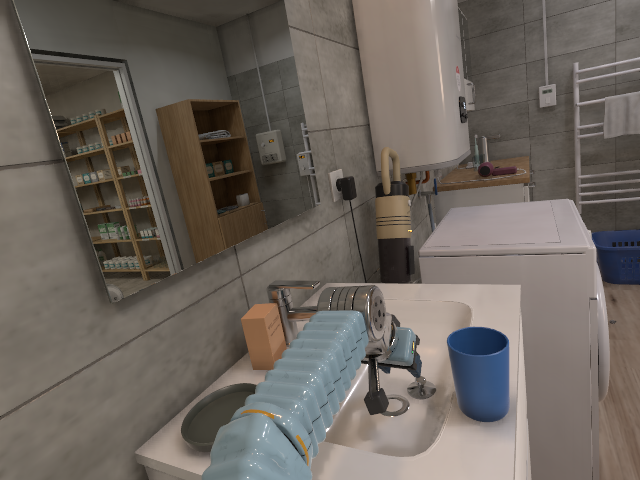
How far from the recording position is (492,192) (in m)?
2.10

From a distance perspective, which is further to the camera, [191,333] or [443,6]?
[443,6]

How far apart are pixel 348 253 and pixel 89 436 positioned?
0.82m

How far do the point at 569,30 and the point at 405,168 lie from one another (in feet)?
6.93

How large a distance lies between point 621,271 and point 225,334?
3003mm

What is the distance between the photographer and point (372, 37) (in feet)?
4.18

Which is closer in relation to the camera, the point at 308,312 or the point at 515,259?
the point at 308,312

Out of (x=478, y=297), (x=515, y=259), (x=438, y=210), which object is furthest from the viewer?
(x=438, y=210)

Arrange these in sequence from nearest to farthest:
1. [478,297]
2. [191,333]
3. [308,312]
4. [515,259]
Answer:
[191,333] < [308,312] < [478,297] < [515,259]

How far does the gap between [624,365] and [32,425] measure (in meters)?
2.21

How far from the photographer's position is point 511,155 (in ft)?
9.54

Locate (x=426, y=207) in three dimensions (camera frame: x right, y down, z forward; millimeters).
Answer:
(569, -174, 2090)

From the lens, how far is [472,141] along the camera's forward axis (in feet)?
9.84

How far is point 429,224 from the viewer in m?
2.13

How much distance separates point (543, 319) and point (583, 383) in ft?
0.69

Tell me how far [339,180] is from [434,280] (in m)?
0.42

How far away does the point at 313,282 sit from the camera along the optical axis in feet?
2.33

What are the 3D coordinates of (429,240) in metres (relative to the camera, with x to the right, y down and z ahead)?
(0.356, 0.002, 1.271)

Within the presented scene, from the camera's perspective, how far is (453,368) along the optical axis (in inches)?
19.19

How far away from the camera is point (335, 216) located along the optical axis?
1.12 meters

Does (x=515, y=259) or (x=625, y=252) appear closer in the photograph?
(x=515, y=259)

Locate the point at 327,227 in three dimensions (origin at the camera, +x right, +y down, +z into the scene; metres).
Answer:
(0.021, -0.034, 1.076)

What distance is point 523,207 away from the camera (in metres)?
1.47
